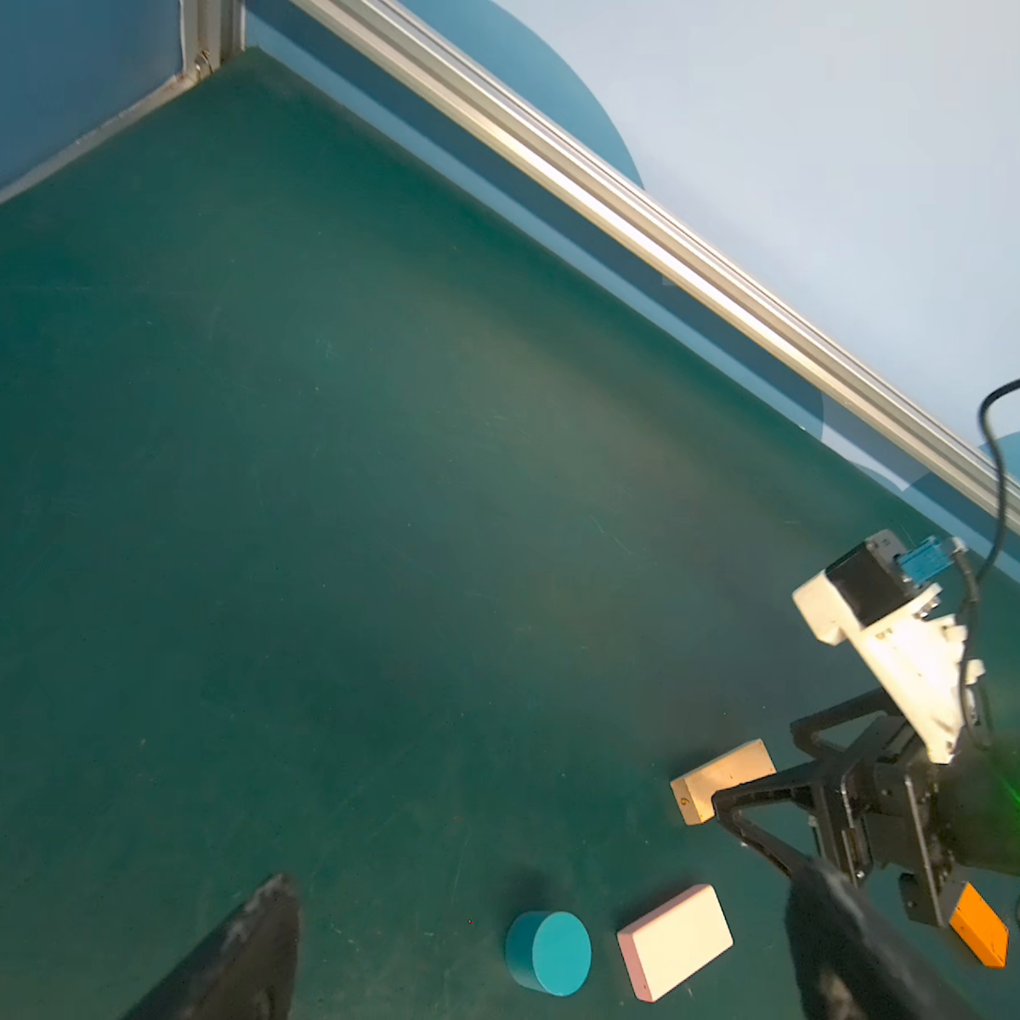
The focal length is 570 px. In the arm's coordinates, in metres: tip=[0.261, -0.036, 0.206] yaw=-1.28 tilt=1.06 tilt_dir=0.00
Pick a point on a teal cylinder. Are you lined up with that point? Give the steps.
Teal cylinder: pixel (547, 954)
Spot straight below the gripper: (331, 901)
Gap right in the picture ≈ 0.089 m
Gap up in the picture ≈ -0.019 m
Picture right, in the arm's axes = (cos(yaw), sin(yaw)) = (cos(-1.28), sin(-1.28)) = (0.287, -0.958)
Picture up, in the arm's axes = (-sin(yaw), cos(yaw)) = (0.958, 0.287)
Move = gap right * picture right + gap up * picture up = 0.089 * (0.287, -0.958) + (-0.019) * (0.958, 0.287) = (0.007, -0.091) m
Target = tip + move = (0.261, -0.036) + (0.007, -0.091) = (0.268, -0.127) m
Length of the move = sqrt(0.007^2 + (-0.091)^2) = 0.091 m
Lined up (within 0.02 m)? 0.091 >= 0.02, so no
